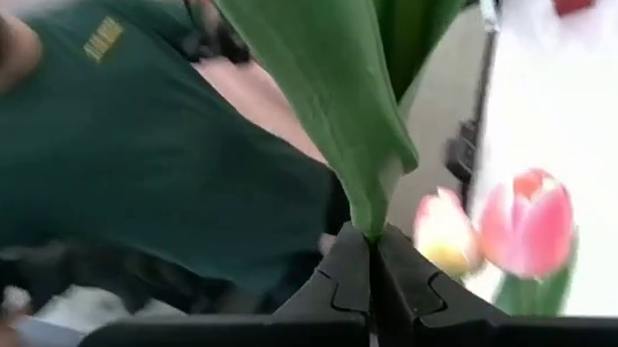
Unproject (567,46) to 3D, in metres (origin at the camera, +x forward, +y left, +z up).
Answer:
(0.553, -0.405, 0.199)

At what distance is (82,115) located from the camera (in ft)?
1.67

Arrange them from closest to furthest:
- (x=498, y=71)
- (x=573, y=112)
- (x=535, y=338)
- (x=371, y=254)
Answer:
(x=535, y=338) < (x=371, y=254) < (x=573, y=112) < (x=498, y=71)

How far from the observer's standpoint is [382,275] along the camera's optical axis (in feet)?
0.26

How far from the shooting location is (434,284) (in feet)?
0.22

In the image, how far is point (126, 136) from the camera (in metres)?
0.54

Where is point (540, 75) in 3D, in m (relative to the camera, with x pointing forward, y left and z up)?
(0.561, -0.365, 0.155)

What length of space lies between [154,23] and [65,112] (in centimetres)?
19.5

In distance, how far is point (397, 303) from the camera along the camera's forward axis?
2.71 inches

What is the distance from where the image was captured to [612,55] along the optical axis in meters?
0.49

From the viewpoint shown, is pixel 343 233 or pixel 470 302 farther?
pixel 343 233

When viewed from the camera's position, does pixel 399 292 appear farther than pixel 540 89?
No

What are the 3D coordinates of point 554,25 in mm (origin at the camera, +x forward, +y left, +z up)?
(595, -411, 249)

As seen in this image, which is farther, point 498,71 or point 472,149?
point 498,71

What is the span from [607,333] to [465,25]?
2.840 feet

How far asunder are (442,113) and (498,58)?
5.43 inches

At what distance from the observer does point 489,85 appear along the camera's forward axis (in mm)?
628

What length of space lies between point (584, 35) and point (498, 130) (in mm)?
194

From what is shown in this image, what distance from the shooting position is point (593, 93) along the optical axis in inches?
18.88

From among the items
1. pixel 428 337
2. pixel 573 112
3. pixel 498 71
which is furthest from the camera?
pixel 498 71

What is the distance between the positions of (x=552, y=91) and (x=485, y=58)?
0.18 m

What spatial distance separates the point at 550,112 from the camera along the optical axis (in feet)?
1.68

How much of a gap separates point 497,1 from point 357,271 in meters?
0.85
